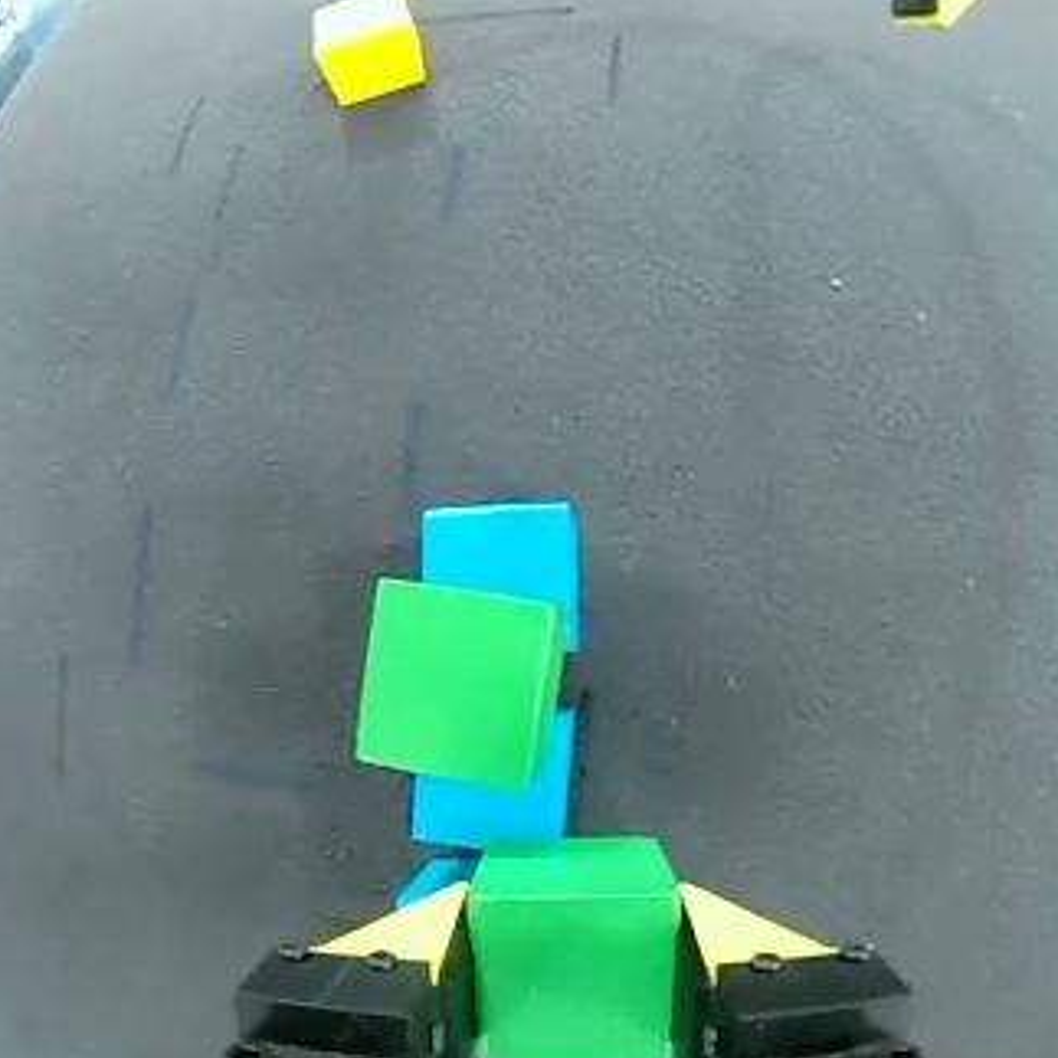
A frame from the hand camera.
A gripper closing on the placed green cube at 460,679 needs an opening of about 32 mm.
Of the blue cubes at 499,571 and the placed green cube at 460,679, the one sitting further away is the blue cubes.
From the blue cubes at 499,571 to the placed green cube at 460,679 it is 36 mm.
